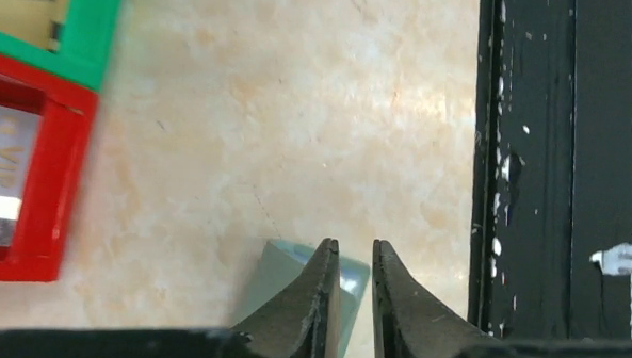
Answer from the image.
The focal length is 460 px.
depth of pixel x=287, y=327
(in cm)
Its depth is about 8 centimeters.
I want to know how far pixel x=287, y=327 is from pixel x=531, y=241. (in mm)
roughly 301 millimeters
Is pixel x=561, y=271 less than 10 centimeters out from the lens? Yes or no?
No.
